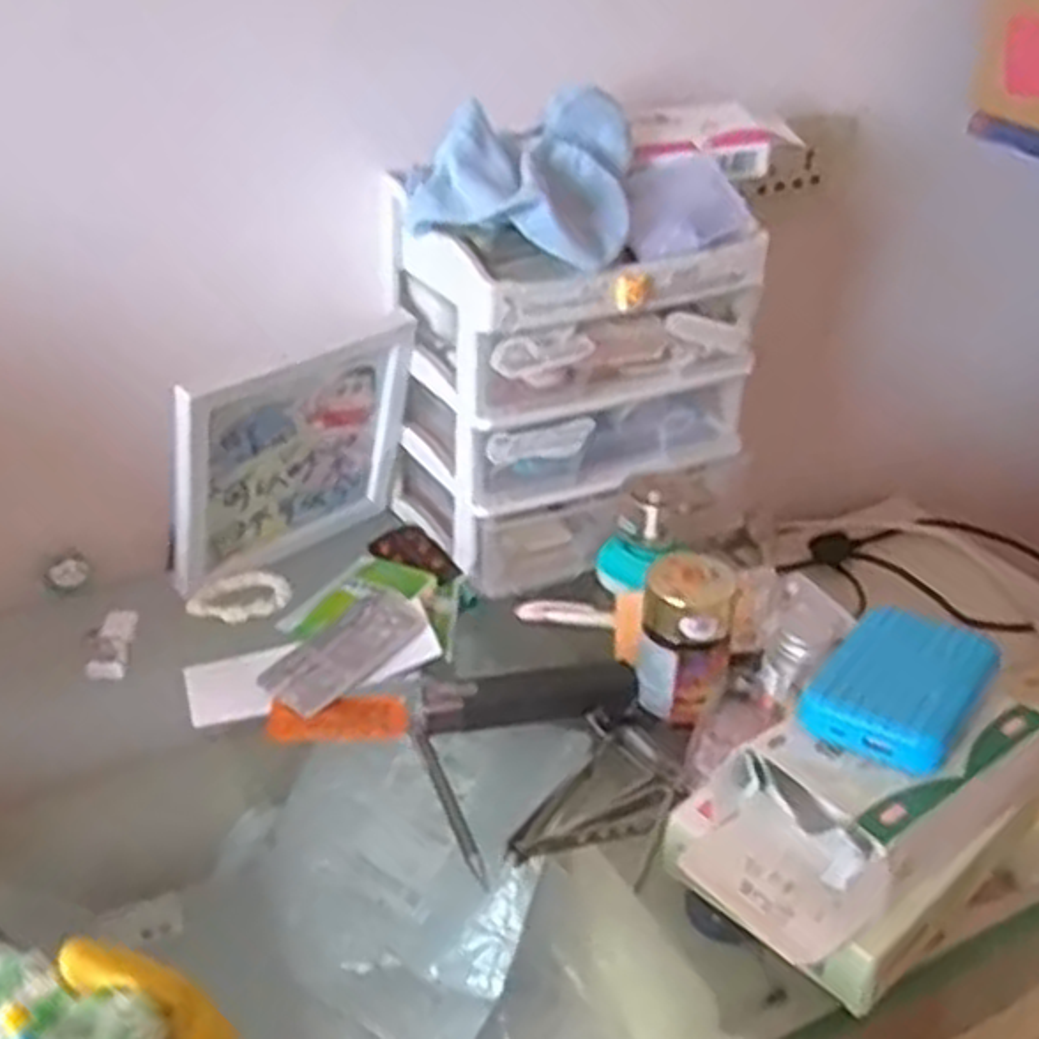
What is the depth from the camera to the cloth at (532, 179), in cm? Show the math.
Opposite edges: (405, 210), (630, 209)
Physical size parallel to the image plane ≈ 13.6 cm
Size in pixels = sqrt((630 - 405)^2 + (210 - 209)^2) = 225 px
Focal length ≈ 1180 px
Depth = focal length * physical size / size in pixels = 1180 * 13.6 / 225 = 71.3 cm
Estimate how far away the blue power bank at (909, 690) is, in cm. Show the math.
Opposite edges: (935, 620), (857, 756)
Physical size parallel to the image plane ≈ 7.4 cm
Size in pixels = sqrt((935 - 857)^2 + (756 - 620)^2) = 157 px
Depth = focal length * physical size / size in pixels = 1180 * 7.4 / 157 = 55.6 cm
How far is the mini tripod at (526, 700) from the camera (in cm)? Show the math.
Opposite edges: (408, 735), (687, 735)
Physical size parallel to the image plane ≈ 14.8 cm
Size in pixels = 687 - 408 = 279 px
Depth = focal length * physical size / size in pixels = 1180 * 14.8 / 279 = 62.6 cm
